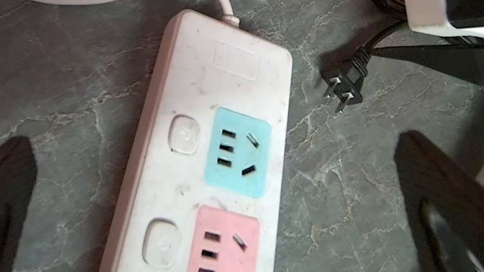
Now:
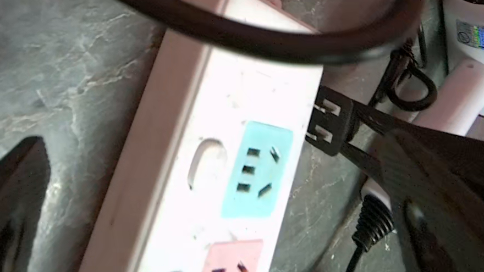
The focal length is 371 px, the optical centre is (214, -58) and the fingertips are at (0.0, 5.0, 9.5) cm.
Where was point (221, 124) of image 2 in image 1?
[192, 107]
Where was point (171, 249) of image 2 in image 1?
[161, 198]
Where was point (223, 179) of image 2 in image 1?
[201, 149]
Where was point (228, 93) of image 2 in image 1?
[193, 81]
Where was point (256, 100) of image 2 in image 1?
[221, 90]
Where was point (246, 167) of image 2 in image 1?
[223, 145]
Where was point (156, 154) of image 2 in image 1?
[144, 127]
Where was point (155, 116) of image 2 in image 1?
[146, 108]
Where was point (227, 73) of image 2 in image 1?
[189, 66]
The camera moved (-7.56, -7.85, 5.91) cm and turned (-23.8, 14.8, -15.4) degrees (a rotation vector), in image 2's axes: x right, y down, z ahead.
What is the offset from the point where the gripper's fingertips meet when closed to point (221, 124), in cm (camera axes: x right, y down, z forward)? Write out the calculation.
In image 1: (192, 107)
Lens distortion: small
With the camera's turn undone = (192, 107) rotated by (23.8, -14.8, 15.4) degrees = (76, -75)
Disparity in y = -75 − 124 = -199 px
Pixels from centre = -75 − (-58) = -17 px
Depth = (focal length × move down − pixels from centre × move ahead) / disparity = (371 × (-7.85) − (-17) × 5.91) / (-199) = (-2912.35 − (-100.47)) / (-199) = -2811.88 / (-199) = 14.1 cm
Right of the camera ≈ 0.3 cm
Down from the camera ≈ 6.5 cm
Offset = (right, down, depth) − fingertips = (0.3, 6.5, 14.1) − (0.0, 5.0, 9.5) = (0.3, 1.5, 4.6) cm
Between the fingers? no
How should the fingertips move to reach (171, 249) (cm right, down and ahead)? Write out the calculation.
In image 1: (161, 198)
Lens distortion: small
With the camera's turn undone = (161, 198) rotated by (23.8, -14.8, 15.4) degrees = (31, -7)
Disparity in y = -7 − 249 = -256 px
Pixels from centre = -7 − (-58) = 51 px
Depth = (focal length × move down − pixels from centre × move ahead) / disparity = (371 × (-7.85) − 51 × 5.91) / (-256) = (-2912.35 − 301.41) / (-256) = -3213.76 / (-256) = 12.6 cm
Right of the camera ≈ -1.4 cm
Down from the camera ≈ 9.8 cm
Offset = (right, down, depth) − fingertips = (-1.4, 9.8, 12.6) − (0.0, 5.0, 9.5) = (-1.4, 4.8, 3.1) cm
Between the fingers? no
